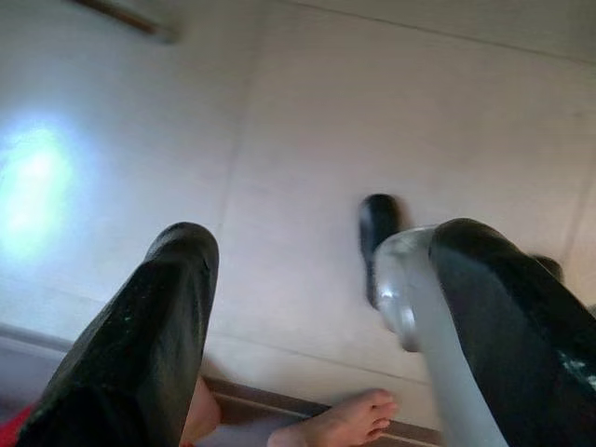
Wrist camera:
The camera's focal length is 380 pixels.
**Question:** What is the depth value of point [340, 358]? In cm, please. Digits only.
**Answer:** 61.4

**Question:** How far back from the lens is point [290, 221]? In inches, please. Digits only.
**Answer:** 23.9

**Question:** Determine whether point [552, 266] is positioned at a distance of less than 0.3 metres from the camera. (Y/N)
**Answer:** N.

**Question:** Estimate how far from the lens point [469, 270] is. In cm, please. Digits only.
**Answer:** 8.0

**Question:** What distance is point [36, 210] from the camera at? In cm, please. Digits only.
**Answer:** 66.8

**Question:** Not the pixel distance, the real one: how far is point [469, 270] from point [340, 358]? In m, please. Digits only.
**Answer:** 0.575

